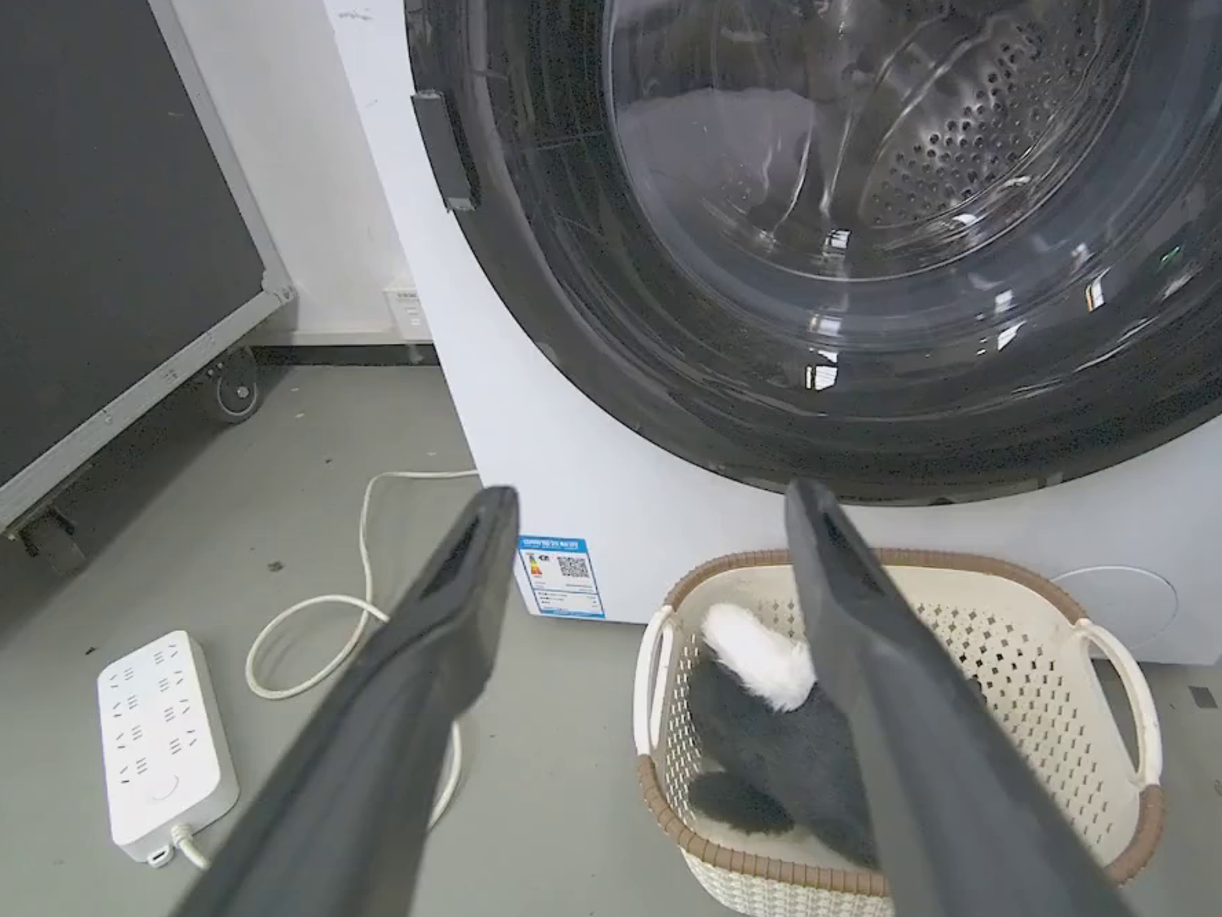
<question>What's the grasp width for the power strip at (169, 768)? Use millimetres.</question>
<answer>Approximately 110 mm.</answer>
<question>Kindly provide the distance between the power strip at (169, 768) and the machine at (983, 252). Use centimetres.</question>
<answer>Approximately 76.5 cm.</answer>
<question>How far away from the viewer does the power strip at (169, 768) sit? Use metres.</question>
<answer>Approximately 0.577 m.</answer>
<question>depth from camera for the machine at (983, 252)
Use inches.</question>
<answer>Approximately 15.5 in.</answer>
